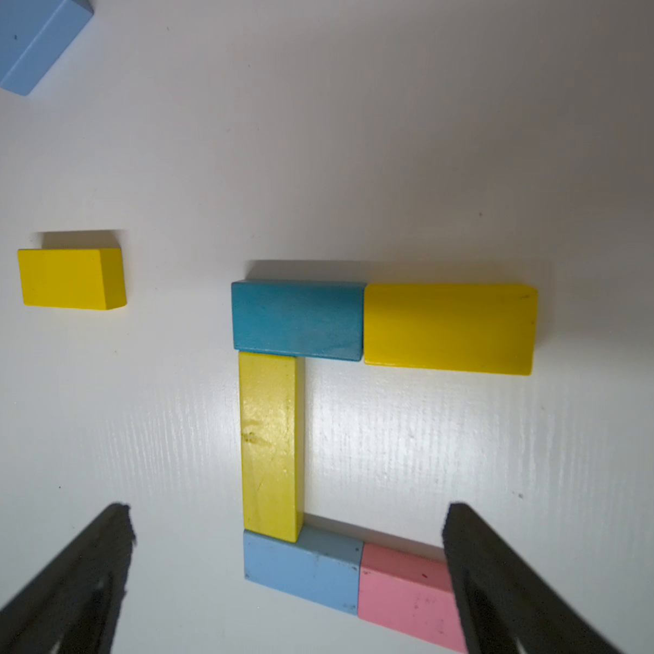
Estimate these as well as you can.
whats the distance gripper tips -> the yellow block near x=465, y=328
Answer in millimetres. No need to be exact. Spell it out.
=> ninety-three millimetres
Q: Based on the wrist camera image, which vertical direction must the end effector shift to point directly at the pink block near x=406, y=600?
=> down
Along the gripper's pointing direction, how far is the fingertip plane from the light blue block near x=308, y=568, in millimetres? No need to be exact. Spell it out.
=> forty-seven millimetres
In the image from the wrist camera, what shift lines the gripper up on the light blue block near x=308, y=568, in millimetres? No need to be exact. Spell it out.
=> thirteen millimetres right, ninety-one millimetres down
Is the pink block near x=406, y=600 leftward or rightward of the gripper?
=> right
